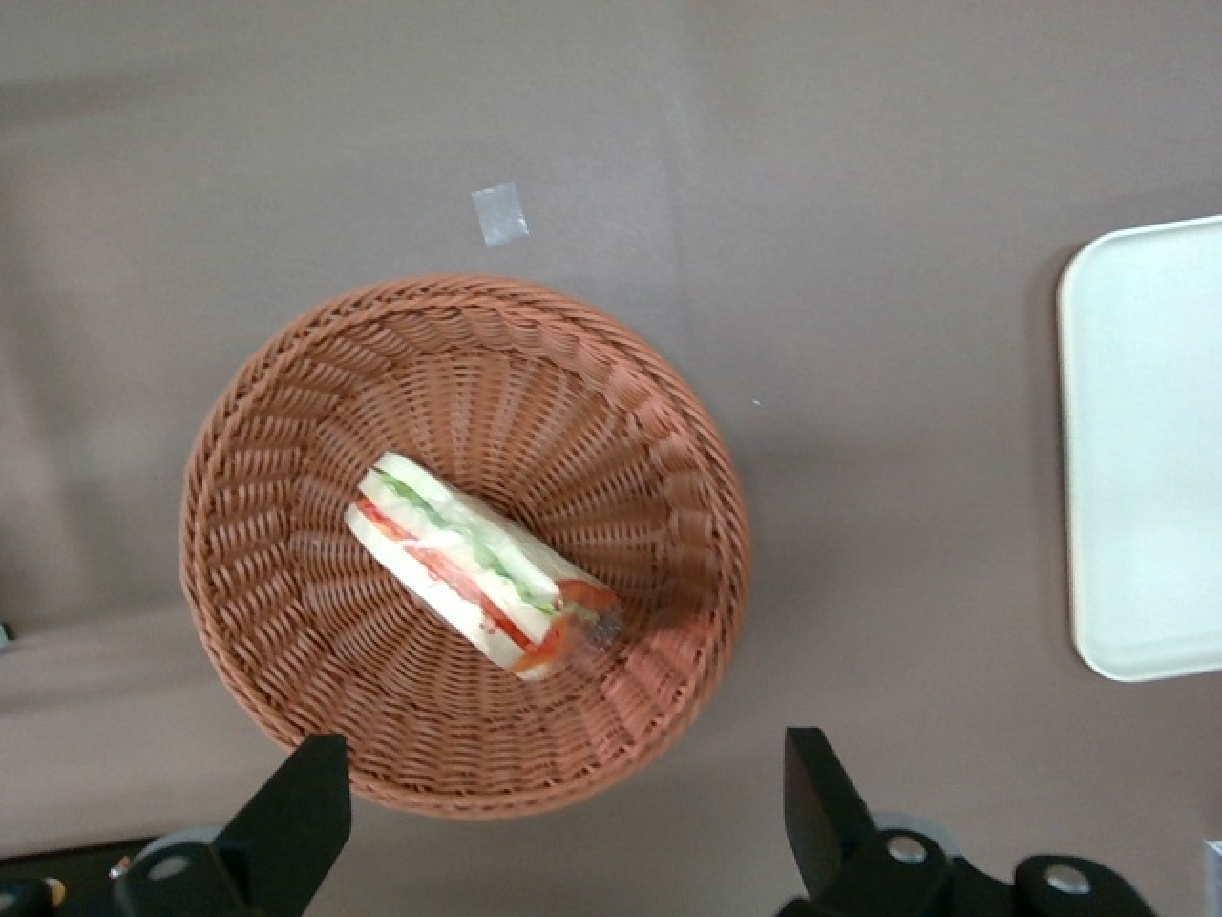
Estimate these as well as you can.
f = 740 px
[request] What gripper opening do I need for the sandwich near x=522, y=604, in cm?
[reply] 5.3 cm
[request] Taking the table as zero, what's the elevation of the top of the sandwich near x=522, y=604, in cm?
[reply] 12.9 cm
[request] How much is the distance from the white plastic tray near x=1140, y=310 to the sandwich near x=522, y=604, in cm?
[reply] 38.2 cm
